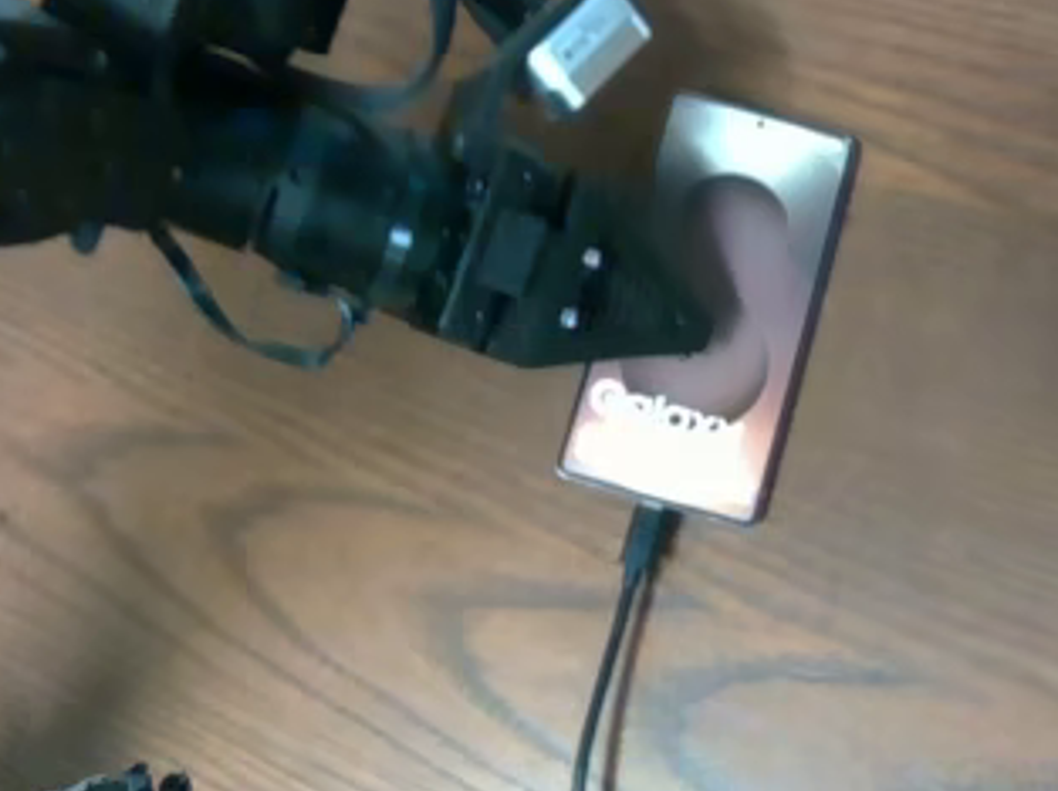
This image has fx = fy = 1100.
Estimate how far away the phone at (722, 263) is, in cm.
45.3
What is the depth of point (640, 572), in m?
0.412
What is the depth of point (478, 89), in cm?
35.1
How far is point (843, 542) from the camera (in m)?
0.401
